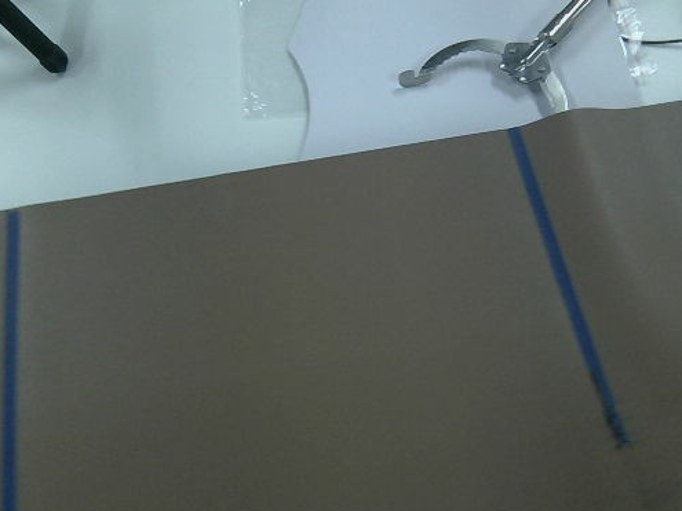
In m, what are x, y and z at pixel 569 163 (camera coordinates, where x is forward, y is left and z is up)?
(0.500, -0.179, 0.072)

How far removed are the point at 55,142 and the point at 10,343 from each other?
0.304m

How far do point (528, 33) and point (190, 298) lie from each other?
45.6 cm

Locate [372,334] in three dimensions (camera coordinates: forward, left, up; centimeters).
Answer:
(45.4, -2.3, -5.6)

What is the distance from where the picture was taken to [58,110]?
0.719m

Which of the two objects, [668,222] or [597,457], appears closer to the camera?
[597,457]

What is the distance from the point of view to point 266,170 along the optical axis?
518 millimetres

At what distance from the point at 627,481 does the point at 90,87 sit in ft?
2.154

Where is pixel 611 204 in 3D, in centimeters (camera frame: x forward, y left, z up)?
(48.3, -20.5, 3.9)

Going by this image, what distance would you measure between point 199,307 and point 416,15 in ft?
1.387

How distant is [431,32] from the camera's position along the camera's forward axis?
0.694m

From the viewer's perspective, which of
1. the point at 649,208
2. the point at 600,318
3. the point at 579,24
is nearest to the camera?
the point at 600,318

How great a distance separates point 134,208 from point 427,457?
0.291 metres

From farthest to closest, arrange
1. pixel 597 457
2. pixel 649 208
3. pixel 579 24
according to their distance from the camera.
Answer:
pixel 579 24, pixel 649 208, pixel 597 457

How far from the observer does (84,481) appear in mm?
425

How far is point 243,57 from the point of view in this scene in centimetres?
71.8

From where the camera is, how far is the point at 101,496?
42.1cm

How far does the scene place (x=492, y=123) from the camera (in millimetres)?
642

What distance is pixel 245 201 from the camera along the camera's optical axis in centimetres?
50.5

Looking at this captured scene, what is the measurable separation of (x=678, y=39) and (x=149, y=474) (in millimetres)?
659

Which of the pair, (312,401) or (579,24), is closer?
(312,401)

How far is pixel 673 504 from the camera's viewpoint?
39.3 centimetres

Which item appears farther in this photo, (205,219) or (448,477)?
(205,219)
